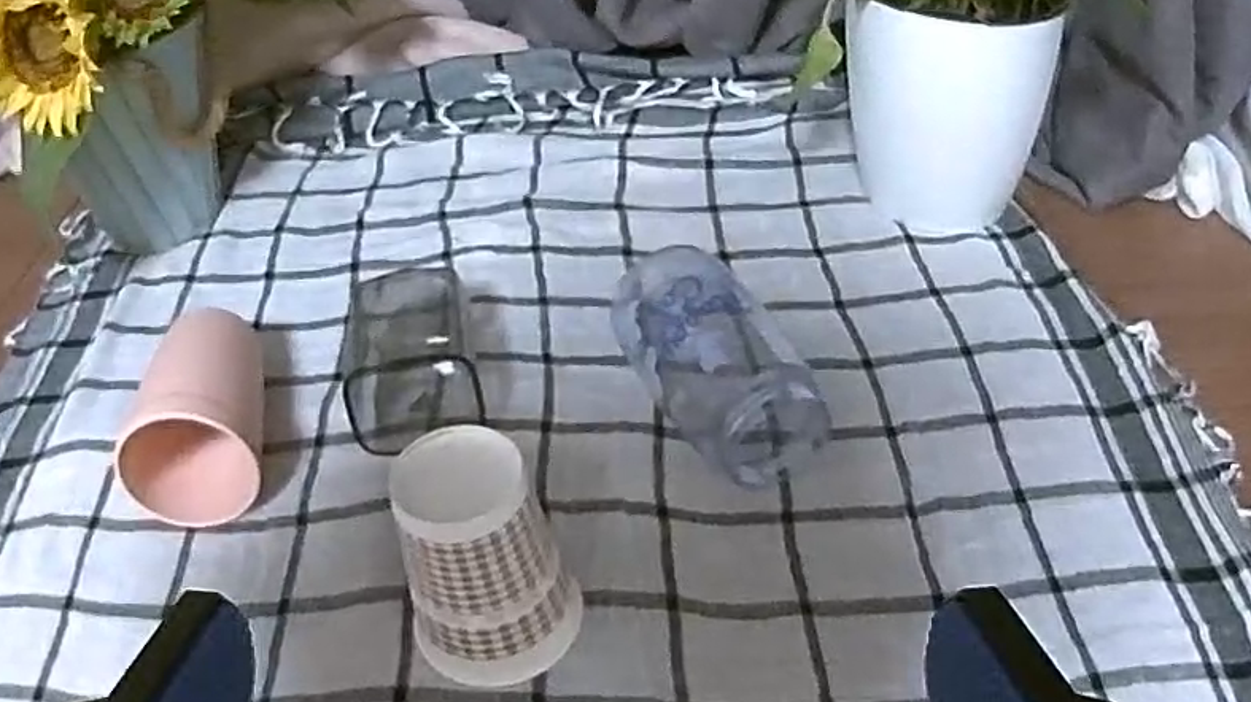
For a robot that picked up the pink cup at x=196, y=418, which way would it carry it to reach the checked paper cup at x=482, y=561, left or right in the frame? Right
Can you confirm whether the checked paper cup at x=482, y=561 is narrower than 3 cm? No
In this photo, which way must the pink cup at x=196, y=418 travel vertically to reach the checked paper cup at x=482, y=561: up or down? Down
